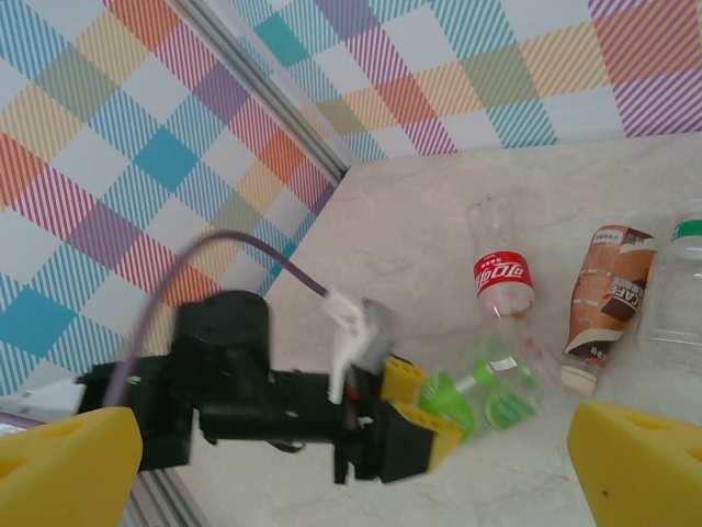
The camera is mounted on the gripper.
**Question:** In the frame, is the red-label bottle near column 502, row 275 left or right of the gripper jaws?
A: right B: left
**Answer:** A

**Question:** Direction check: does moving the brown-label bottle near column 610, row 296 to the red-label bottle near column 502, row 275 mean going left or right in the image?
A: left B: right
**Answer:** A

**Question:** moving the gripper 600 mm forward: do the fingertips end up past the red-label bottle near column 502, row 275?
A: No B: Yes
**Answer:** B

